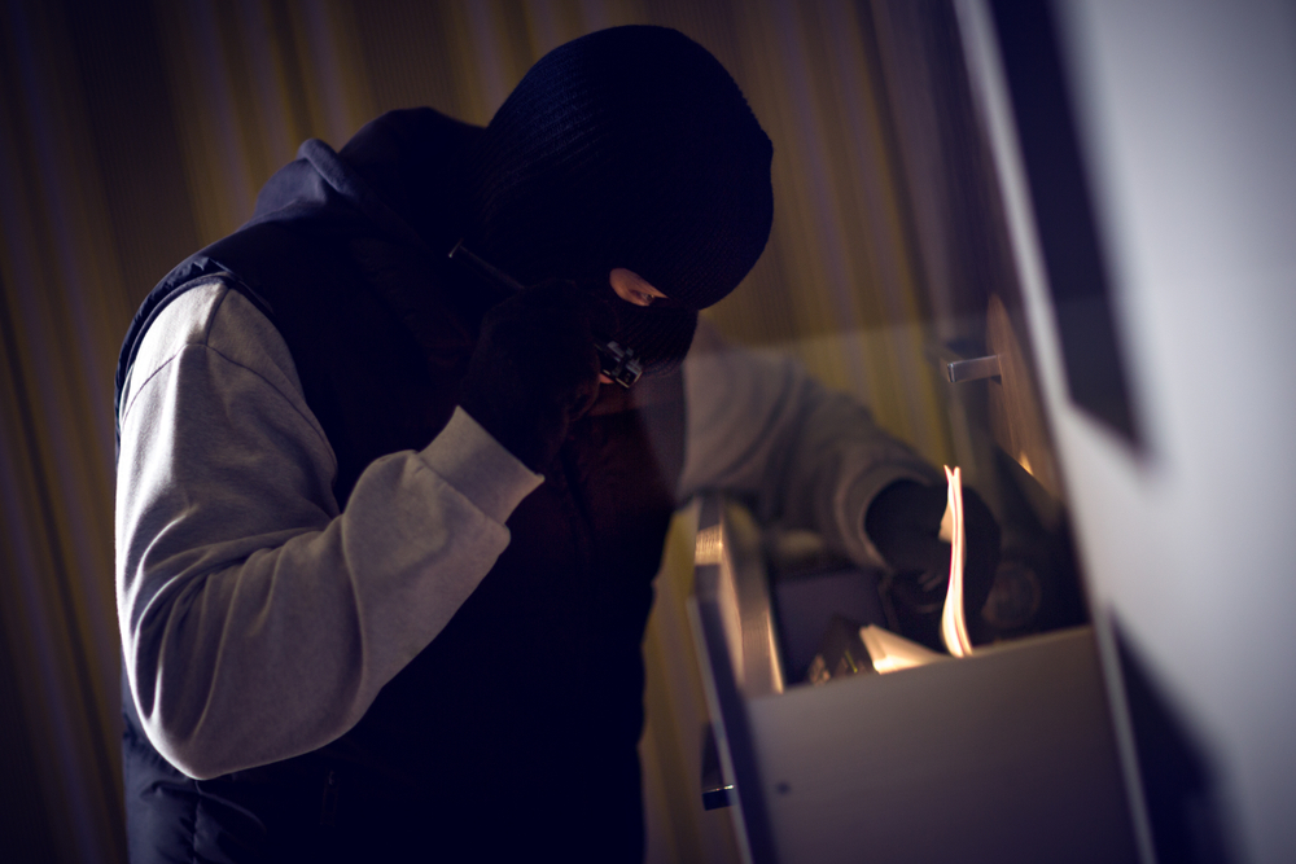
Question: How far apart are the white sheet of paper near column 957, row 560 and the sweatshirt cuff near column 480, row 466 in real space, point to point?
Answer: 373 mm

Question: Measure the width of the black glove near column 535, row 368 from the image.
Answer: 124 mm

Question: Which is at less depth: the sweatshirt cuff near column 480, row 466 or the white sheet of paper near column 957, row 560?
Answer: The sweatshirt cuff

